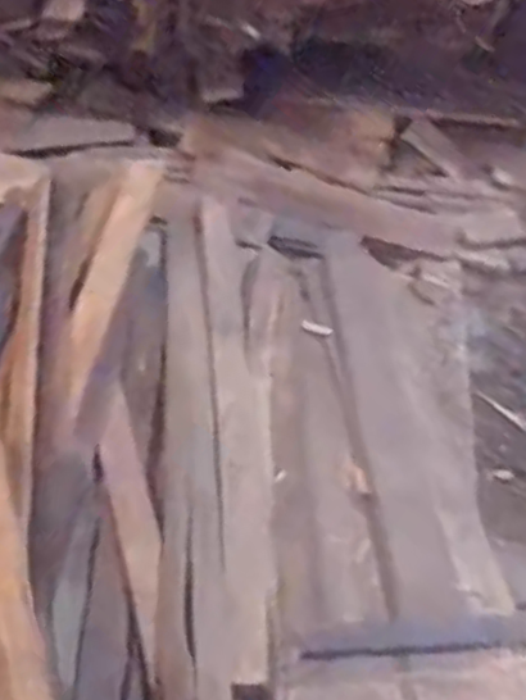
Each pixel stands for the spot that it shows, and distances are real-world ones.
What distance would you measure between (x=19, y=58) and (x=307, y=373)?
37.77 inches

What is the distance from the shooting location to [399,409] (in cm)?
186.4

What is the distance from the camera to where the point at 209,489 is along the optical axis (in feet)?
4.62

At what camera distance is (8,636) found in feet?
2.82

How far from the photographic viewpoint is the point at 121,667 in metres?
1.24

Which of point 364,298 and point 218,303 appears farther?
point 364,298

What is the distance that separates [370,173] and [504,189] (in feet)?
1.55

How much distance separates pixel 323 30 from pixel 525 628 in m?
1.50

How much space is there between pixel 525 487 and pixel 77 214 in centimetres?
108.0

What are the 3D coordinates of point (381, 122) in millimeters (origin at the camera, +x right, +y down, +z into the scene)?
(306, -591, 2140)

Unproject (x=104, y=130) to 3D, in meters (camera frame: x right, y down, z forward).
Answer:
(-0.385, -0.535, 1.968)

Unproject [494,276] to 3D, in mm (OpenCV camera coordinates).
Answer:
(568, -183, 2066)

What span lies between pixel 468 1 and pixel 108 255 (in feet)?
3.46

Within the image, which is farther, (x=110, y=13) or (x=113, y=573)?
(x=110, y=13)

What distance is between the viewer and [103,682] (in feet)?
4.02

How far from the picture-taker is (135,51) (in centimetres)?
187.9

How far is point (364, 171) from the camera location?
6.579ft

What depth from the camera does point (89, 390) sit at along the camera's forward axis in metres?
1.47

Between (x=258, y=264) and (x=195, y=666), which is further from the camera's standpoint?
(x=258, y=264)

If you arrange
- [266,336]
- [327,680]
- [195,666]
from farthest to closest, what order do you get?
[266,336] → [195,666] → [327,680]

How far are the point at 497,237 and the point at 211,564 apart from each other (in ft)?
4.20

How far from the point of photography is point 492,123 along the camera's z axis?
2182 millimetres

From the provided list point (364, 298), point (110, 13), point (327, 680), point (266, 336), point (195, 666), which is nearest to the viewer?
point (327, 680)
